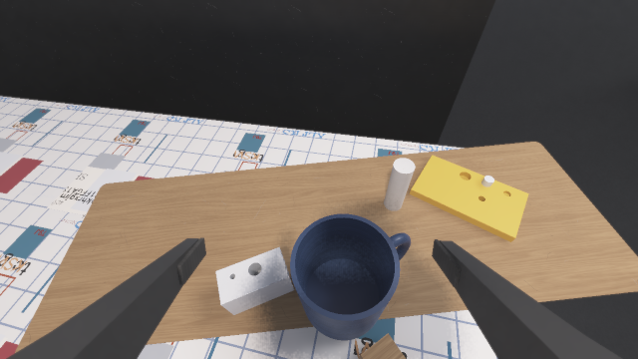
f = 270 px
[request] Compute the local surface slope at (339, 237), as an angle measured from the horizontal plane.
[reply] 89°.
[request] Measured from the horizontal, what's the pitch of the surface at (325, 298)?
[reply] 0°.
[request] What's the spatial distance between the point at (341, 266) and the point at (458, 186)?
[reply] 0.186 m.
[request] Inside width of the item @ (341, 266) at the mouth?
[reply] 0.078 m.
